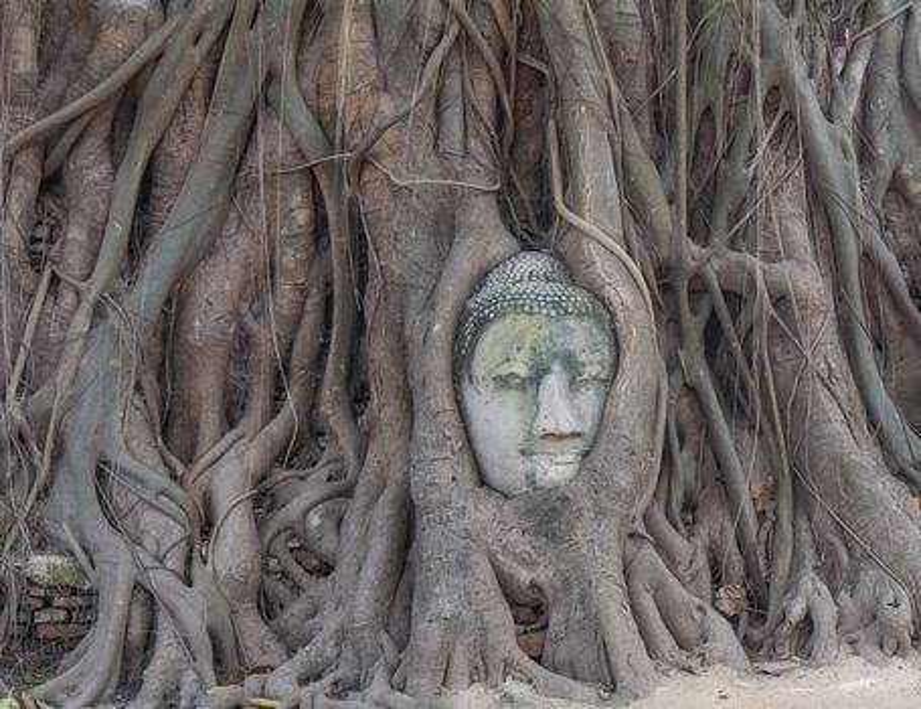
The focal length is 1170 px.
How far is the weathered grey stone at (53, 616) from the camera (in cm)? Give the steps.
Edge pixels: (32, 617), (69, 614)
True size ~ 12.1 cm
Size in pixels = sqrt((69 - 32)**2 + (617 - 614)**2) = 37 px
Distance from the camera = focal length * true size / size in pixels = 1170 * 12.1 / 37 = 382.6 cm
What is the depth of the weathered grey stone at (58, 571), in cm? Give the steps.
Edge pixels: (25, 574), (90, 580)
True size ~ 21.5 cm
Size in pixels = sqrt((90 - 25)**2 + (580 - 574)**2) = 65 px
Distance from the camera = focal length * true size / size in pixels = 1170 * 21.5 / 65 = 387.0 cm
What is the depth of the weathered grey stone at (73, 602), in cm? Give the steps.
Edge pixels: (50, 602), (93, 603)
True size ~ 14.3 cm
Size in pixels = sqrt((93 - 50)**2 + (603 - 602)**2) = 43 px
Distance from the camera = focal length * true size / size in pixels = 1170 * 14.3 / 43 = 389.1 cm
